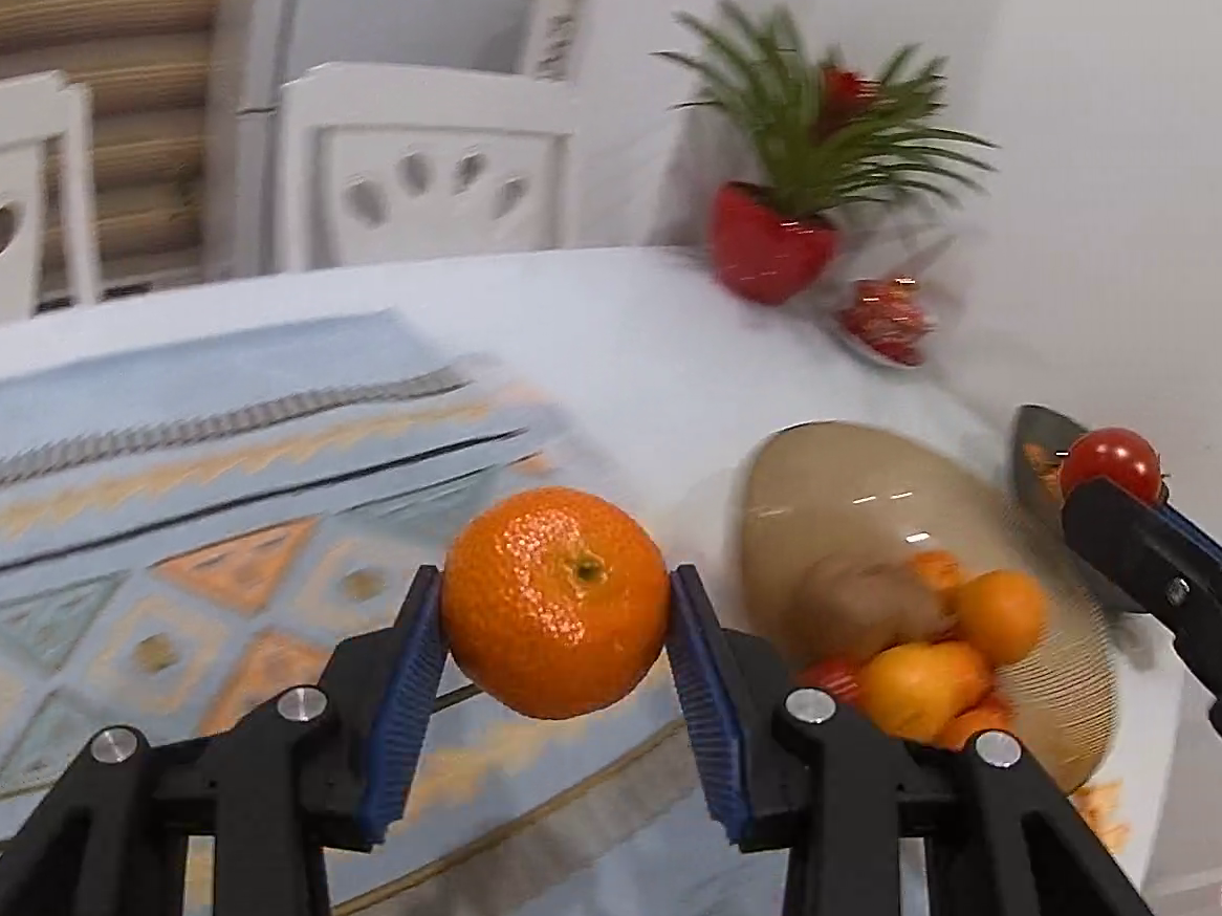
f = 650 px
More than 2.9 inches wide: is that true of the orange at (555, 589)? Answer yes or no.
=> no
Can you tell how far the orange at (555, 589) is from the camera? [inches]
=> Measured from the camera, the orange at (555, 589) is 4 inches away.
